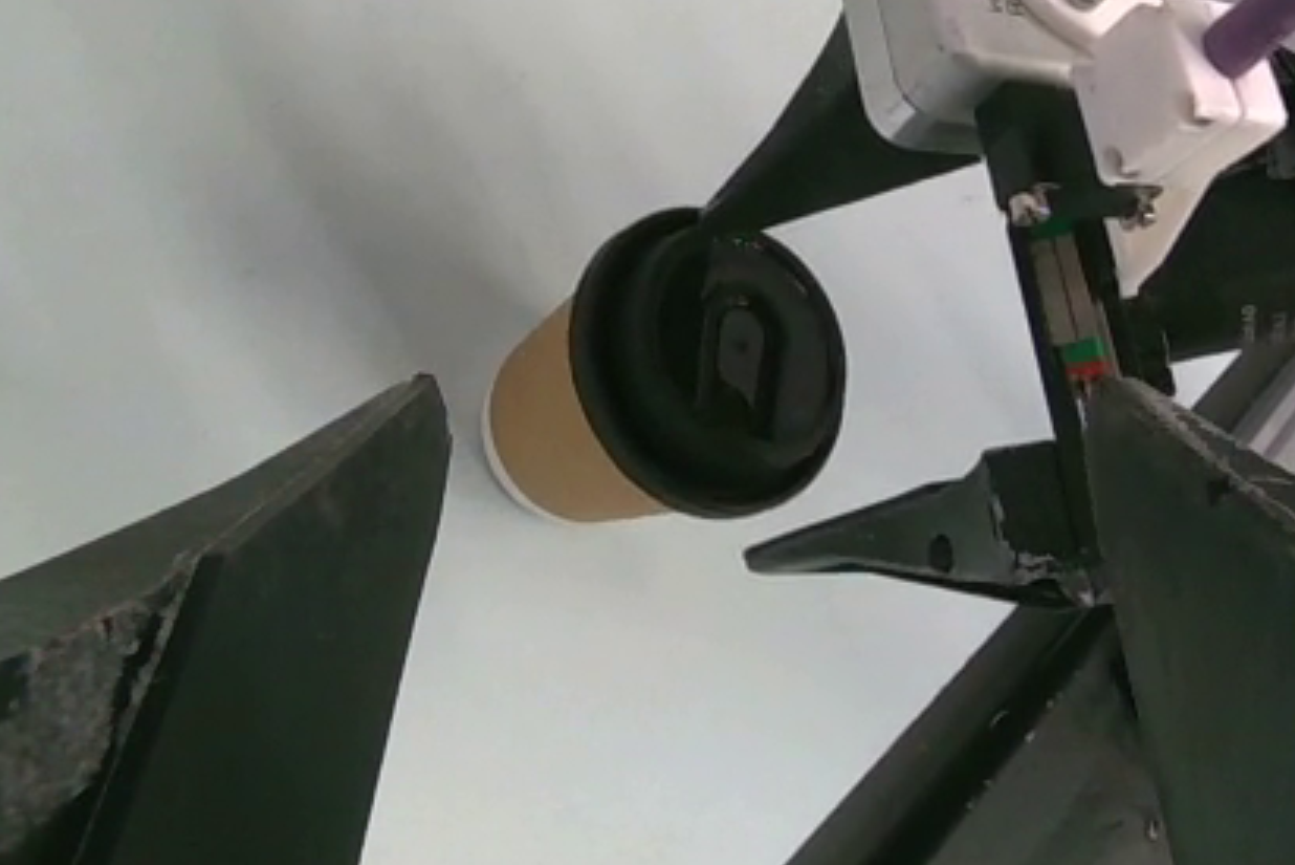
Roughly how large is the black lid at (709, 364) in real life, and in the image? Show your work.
Physical span ~ 8.4 cm
Endpoints: (639, 223), (778, 501)
Span in pixels = sqrt((778 - 639)**2 + (501 - 223)**2) = 311 px
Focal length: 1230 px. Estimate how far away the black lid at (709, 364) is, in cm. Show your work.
Depth = focal length * physical span / span in pixels = 1230 * 8.4 / 311 = 33.2 cm
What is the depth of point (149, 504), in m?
0.325
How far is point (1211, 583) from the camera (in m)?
0.108
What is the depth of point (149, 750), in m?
0.080
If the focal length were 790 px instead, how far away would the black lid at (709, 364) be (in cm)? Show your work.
Depth = focal length * physical span / span in pixels = 790 * 8.4 / 311 = 21.3 cm
